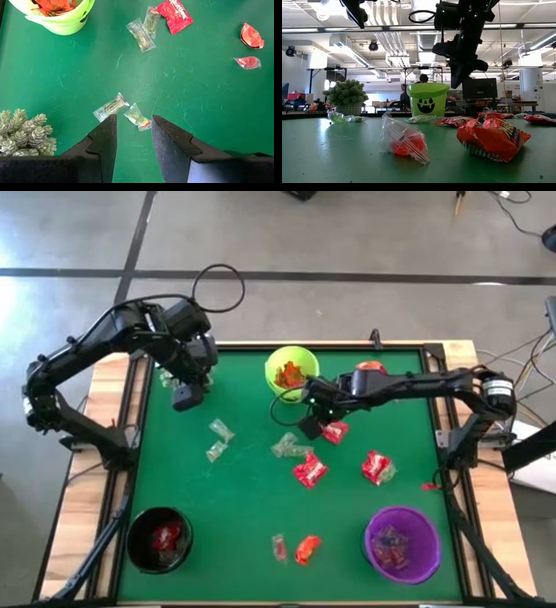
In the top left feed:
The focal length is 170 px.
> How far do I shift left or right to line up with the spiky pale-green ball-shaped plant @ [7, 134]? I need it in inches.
7.5 inches left
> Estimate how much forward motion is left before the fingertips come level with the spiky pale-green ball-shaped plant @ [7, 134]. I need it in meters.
Approximately 0.125 meters
